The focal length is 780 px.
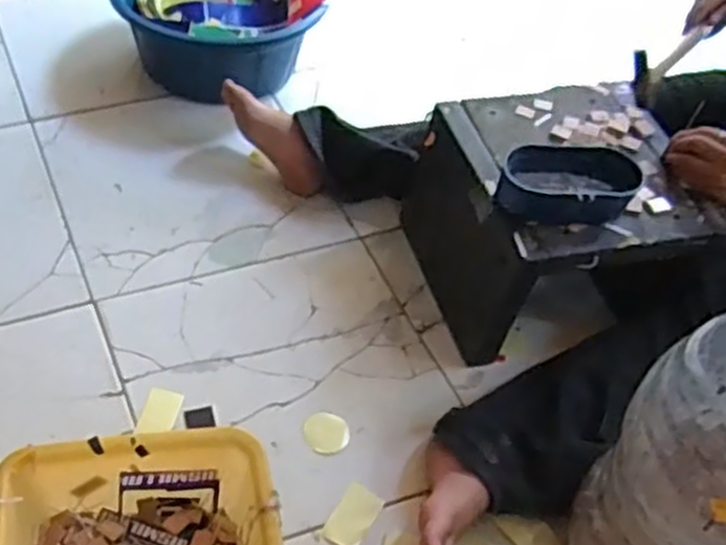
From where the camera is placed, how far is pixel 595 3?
154.6cm

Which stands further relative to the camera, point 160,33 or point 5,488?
point 160,33

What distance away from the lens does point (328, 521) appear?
2.789ft

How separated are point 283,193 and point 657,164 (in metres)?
0.488

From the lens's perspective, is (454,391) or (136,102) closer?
(454,391)

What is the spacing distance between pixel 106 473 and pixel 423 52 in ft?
3.173

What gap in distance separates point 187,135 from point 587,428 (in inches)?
28.52

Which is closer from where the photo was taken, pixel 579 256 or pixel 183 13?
pixel 579 256

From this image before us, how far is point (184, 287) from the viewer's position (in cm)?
104.0

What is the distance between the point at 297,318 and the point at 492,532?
0.363 metres

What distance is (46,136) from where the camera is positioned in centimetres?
118.0

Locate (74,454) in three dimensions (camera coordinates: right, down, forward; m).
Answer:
(-0.286, 0.179, 0.730)

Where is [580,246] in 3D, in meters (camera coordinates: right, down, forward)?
(0.228, -0.022, 0.904)

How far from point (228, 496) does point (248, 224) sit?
45.3 cm

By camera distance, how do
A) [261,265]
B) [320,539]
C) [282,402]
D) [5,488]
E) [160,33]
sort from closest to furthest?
[5,488]
[320,539]
[282,402]
[261,265]
[160,33]

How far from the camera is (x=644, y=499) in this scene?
2.295 ft

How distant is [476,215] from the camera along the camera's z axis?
0.986 metres

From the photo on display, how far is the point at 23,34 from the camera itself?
1.342 meters

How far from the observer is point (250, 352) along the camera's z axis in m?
0.987

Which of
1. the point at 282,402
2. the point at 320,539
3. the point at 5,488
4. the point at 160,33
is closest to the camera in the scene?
the point at 5,488

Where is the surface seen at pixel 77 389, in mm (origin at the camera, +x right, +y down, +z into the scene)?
(-347, 140, 902)

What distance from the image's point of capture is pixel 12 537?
0.684 meters

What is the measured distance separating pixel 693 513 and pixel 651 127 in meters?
0.549
